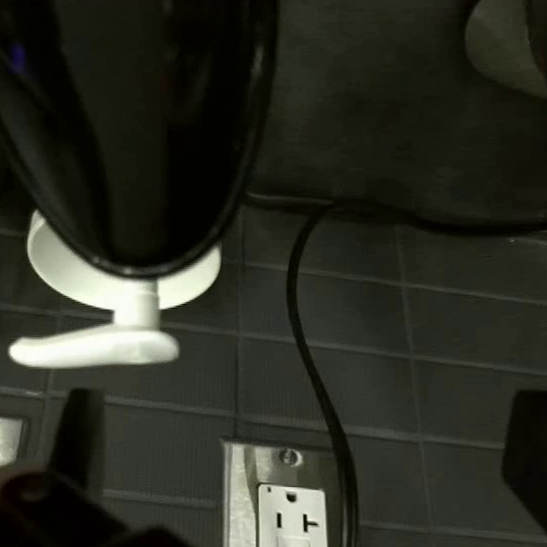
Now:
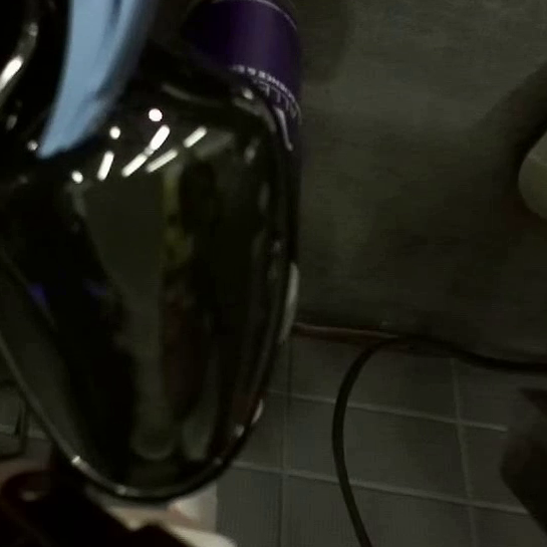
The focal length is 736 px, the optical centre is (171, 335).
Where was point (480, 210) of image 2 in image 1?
[427, 70]
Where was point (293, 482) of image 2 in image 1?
[249, 343]
